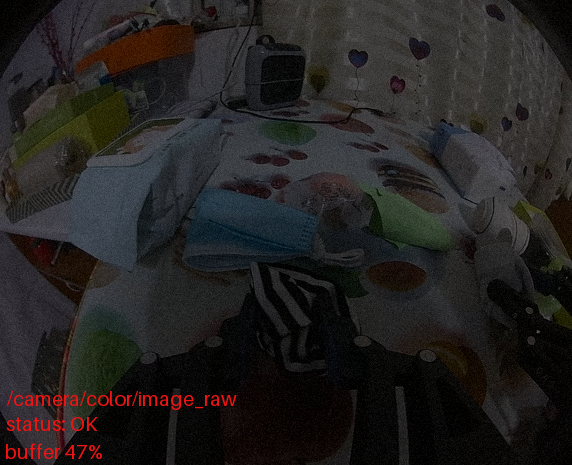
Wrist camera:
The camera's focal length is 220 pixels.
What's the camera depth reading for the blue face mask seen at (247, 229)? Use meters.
0.125 m.

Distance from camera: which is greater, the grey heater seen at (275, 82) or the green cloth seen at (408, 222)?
The grey heater.

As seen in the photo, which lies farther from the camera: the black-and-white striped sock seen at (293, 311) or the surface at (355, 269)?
The surface at (355, 269).

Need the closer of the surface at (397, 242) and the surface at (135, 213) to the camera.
The surface at (135, 213).

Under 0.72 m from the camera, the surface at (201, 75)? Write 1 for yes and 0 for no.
1

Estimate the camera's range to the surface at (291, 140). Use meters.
0.260 m.

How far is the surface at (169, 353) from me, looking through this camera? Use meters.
0.102 m.

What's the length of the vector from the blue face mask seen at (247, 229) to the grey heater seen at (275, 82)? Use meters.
0.320 m.

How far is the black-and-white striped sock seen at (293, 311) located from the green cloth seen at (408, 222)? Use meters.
0.106 m.

